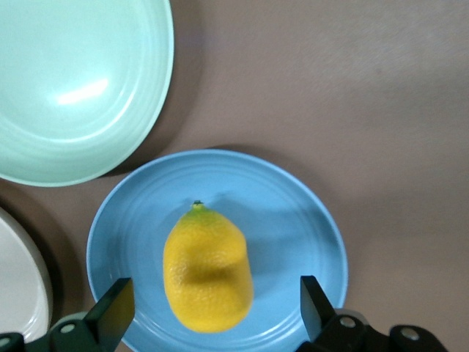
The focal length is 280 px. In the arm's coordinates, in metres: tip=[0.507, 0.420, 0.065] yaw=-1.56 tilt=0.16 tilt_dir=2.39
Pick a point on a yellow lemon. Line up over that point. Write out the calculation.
Yellow lemon: at (209, 268)
Going straight down, the gripper lands at: (218, 276)
Offset right in the image ≈ -0.006 m
Offset up in the image ≈ 0.004 m
Image right, in the arm's axes = (cos(yaw), sin(yaw)) = (cos(-1.56), sin(-1.56)) = (0.011, -1.000)
Image up, in the arm's axes = (-sin(yaw), cos(yaw)) = (1.000, 0.011)
Move = offset right × image right + offset up × image up = -0.006 × (0.011, -1.000) + 0.004 × (1.000, 0.011) = (0.004, 0.006) m
New position = tip + move = (0.507, 0.420) + (0.004, 0.006) = (0.511, 0.426) m
Length of the move = √(0.004² + 0.006²) = 0.007 m
Lined up already (within 0.02 m)? 0.007 < 0.02, so yes
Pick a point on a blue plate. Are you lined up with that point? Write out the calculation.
Blue plate: at (292, 221)
Going straight down, the gripper lands at: (218, 276)
Offset right in the image ≈ 0.047 m
Offset up in the image ≈ 0.015 m
Image right, in the arm's axes = (cos(yaw), sin(yaw)) = (cos(-1.56), sin(-1.56)) = (0.011, -1.000)
Image up, in the arm's axes = (-sin(yaw), cos(yaw)) = (1.000, 0.011)
Move = offset right × image right + offset up × image up = 0.047 × (0.011, -1.000) + 0.015 × (1.000, 0.011) = (0.016, -0.047) m
New position = tip + move = (0.507, 0.420) + (0.016, -0.047) = (0.523, 0.373) m
Length of the move = √(0.016² + (-0.047)²) = 0.050 m
Lined up (within 0.02 m)? 0.050 ≥ 0.02, so no
